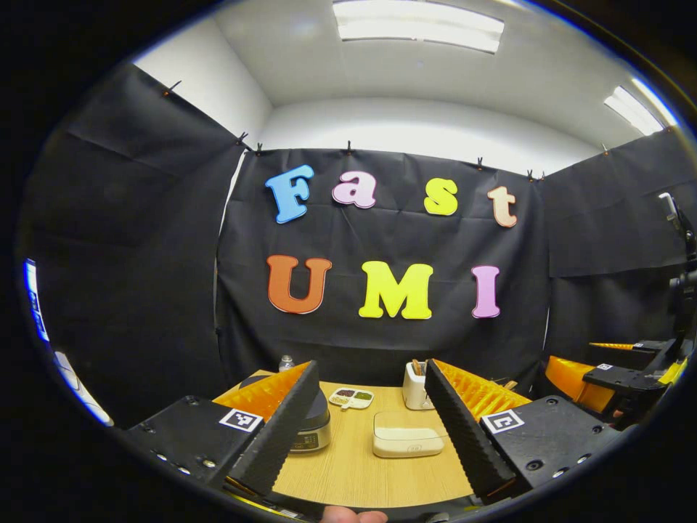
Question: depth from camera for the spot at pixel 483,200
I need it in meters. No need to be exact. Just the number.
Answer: 1.06

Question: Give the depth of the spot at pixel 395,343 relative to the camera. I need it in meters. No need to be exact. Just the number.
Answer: 0.99

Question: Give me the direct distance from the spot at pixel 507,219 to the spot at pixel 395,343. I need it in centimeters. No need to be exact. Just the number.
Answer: 94

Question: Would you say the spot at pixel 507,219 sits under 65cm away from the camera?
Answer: no

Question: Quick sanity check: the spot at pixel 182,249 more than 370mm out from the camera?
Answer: yes

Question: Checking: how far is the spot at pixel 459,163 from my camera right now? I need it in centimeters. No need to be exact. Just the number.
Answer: 112

